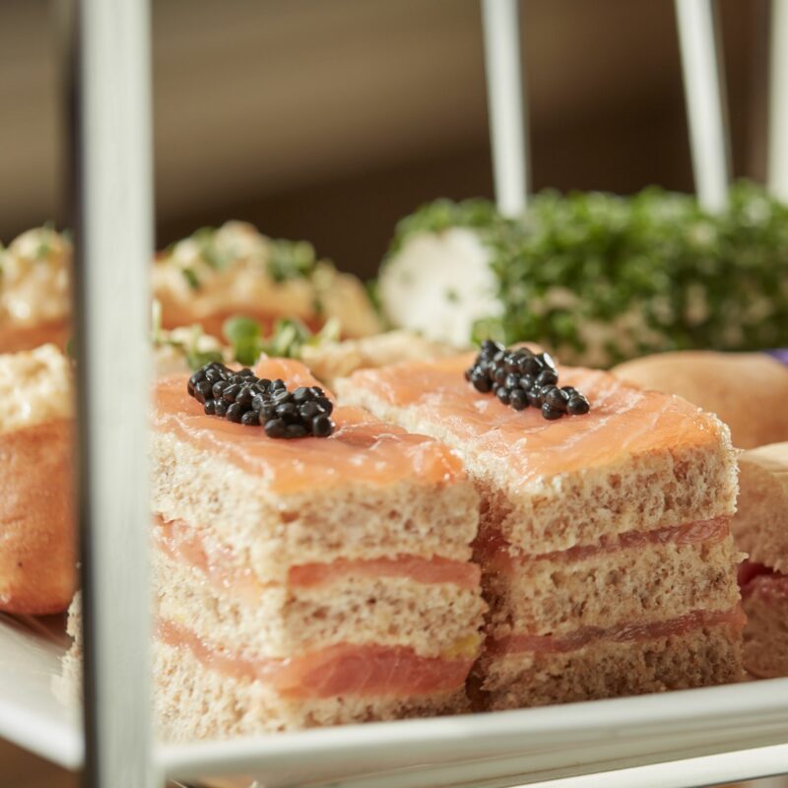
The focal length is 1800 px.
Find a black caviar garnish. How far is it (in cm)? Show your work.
Location: (261, 403)
Edges: (190, 381), (334, 425)
Size in the image = sqrt((334 - 190)**2 + (425 - 381)**2) = 151 px
Real size ~ 2.5 cm
Depth = focal length * real size / size in the image = 1800 * 2.5 / 151 = 29.8 cm
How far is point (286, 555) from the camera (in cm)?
26.7
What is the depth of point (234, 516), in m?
0.274
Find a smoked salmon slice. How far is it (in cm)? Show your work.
Location: (332, 668)
Edges: (161, 638), (462, 680)
Size in the image = sqrt((462 - 161)**2 + (680 - 638)**2) = 304 px
Real size ~ 4.7 cm
Depth = focal length * real size / size in the image = 1800 * 4.7 / 304 = 27.8 cm
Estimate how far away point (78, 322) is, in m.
0.230
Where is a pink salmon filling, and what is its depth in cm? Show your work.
Location: (305, 573)
Edges: (158, 544), (477, 579)
Size in the image = sqrt((477 - 158)**2 + (579 - 544)**2) = 321 px
Real size ~ 5.0 cm
Depth = focal length * real size / size in the image = 1800 * 5.0 / 321 = 28.0 cm
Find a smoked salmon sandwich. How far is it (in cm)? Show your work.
Location: (302, 560)
Edges: (205, 368), (385, 717)
Size in the image = sqrt((385 - 205)**2 + (717 - 368)**2) = 393 px
Real size ~ 6.1 cm
Depth = focal length * real size / size in the image = 1800 * 6.1 / 393 = 27.9 cm
